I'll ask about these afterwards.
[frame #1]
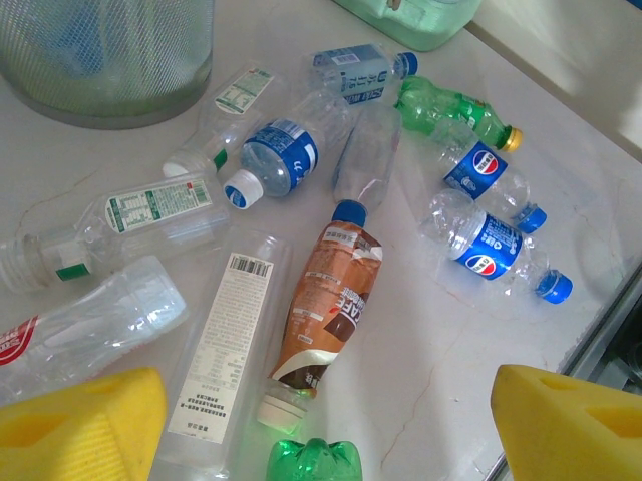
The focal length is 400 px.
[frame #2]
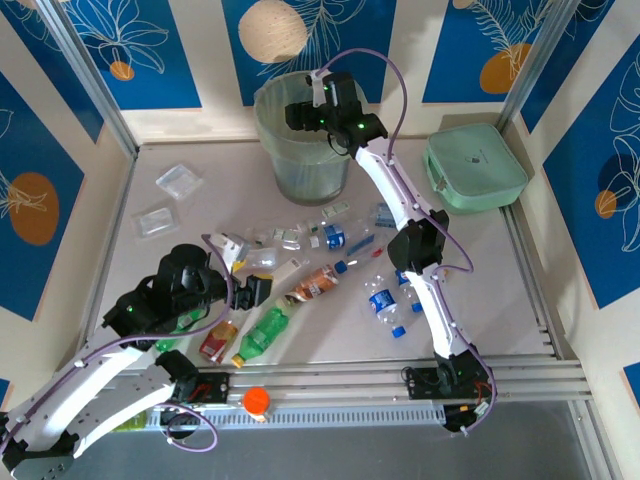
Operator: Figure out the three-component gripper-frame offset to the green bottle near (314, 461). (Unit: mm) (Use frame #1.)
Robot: 7 millimetres left, 154 millimetres down and 88 millimetres forward.
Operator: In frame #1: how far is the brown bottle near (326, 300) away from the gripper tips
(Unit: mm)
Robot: 201 millimetres in a straight line.
